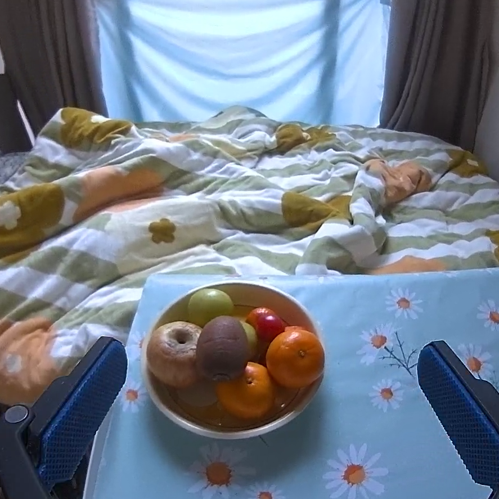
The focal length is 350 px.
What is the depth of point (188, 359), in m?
0.313
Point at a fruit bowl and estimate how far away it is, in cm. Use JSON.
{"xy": [193, 409], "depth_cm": 33.0}
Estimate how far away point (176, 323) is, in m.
0.353
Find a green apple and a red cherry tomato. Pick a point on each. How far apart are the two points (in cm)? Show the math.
Green apple: at (208, 302), depth ≈ 38.4 cm
Red cherry tomato: at (271, 325), depth ≈ 36.4 cm
Difference across the image ≈ 7.4 cm
Depth difference = 38.4 - 36.4 = 2.0 cm
Distance = √(difference across the image² + depth difference²) = √(7.4² + 2.0²) = 7.7 cm
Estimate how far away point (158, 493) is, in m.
0.259
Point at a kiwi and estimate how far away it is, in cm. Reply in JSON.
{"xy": [221, 350], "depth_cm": 29.9}
